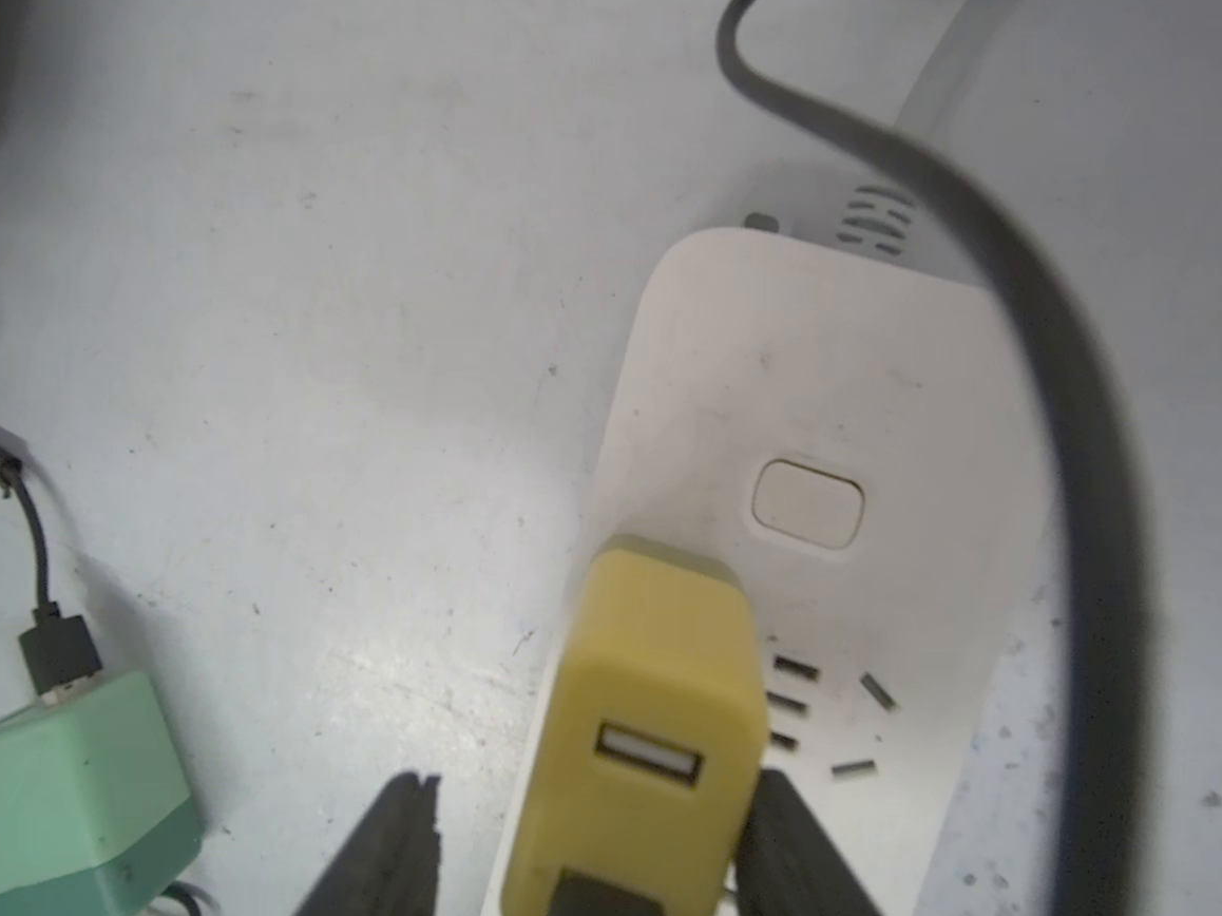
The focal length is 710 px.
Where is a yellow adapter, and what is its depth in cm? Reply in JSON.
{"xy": [653, 735], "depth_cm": 8.4}
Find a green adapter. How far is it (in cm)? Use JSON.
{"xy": [62, 787], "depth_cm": 15.3}
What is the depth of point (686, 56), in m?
0.149
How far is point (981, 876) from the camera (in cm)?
15.0
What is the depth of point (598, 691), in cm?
8.4
